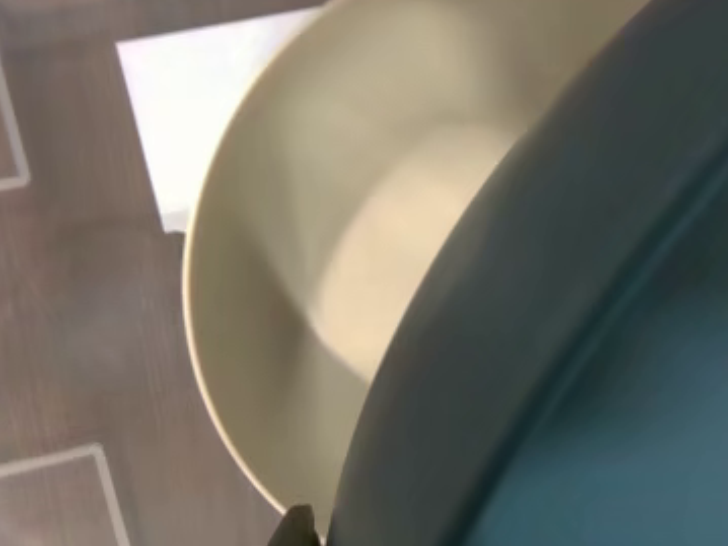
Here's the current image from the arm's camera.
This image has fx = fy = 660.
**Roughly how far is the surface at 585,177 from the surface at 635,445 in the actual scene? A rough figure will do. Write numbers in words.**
seven centimetres

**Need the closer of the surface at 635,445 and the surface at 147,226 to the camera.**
the surface at 635,445

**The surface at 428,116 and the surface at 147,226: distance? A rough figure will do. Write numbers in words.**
eleven centimetres

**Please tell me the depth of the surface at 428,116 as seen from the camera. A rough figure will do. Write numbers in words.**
twenty-four centimetres

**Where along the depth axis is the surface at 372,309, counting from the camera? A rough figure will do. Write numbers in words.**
twenty-five centimetres

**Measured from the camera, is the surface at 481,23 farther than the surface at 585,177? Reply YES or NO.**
YES

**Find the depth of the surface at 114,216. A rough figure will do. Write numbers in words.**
twenty-five centimetres

